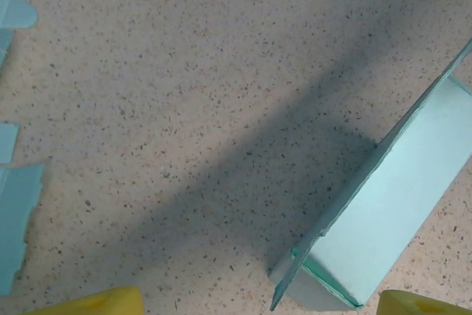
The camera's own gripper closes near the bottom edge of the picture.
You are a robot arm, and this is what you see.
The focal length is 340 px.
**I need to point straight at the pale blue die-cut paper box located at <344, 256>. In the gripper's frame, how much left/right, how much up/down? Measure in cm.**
4.1 cm right, then 3.3 cm down

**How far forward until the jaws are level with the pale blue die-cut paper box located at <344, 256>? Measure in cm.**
6.2 cm

